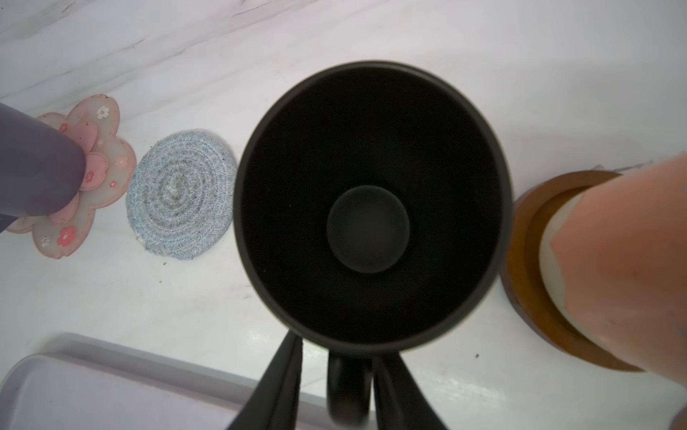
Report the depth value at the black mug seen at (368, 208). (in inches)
6.5 in or so.
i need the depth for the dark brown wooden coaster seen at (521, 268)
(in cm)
15.1 cm from the camera.
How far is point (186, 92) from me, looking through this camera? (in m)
The camera is 0.236 m from point (186, 92).
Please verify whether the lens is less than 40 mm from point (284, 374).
no
